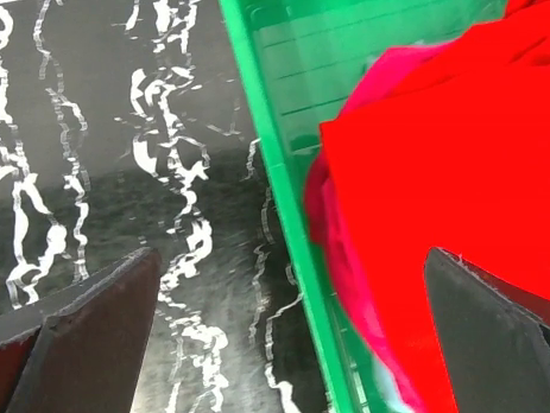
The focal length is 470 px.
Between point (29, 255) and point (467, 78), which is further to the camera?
point (29, 255)

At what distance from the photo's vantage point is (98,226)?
349 millimetres

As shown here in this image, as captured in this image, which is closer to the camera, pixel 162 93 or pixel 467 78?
pixel 467 78

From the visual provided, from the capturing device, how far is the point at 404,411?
29.3cm

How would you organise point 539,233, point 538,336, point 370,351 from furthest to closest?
point 370,351 → point 539,233 → point 538,336

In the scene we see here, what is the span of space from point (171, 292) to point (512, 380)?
0.286m

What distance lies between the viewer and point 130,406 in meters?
0.127

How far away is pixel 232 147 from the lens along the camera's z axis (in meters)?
0.348

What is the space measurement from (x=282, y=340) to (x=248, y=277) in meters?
0.052

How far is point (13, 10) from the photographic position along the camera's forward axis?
1.170ft

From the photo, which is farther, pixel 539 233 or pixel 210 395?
pixel 210 395

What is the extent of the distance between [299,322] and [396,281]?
0.346 ft

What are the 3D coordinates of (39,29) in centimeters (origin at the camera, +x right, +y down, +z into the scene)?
(-17.8, -13.5, 35.6)

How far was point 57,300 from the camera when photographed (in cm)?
10.3

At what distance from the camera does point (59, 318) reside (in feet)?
0.303

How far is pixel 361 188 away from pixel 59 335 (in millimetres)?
209

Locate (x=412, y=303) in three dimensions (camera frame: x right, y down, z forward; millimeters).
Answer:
(77, 54, 255)

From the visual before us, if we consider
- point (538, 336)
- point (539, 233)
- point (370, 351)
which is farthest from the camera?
point (370, 351)

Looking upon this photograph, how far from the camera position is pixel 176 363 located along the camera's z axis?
34.4 centimetres

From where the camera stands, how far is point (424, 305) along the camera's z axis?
0.832 ft

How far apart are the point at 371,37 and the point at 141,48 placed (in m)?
0.173

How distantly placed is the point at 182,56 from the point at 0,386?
314 millimetres

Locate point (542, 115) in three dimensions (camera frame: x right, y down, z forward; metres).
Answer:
(0.153, -0.052, 0.258)
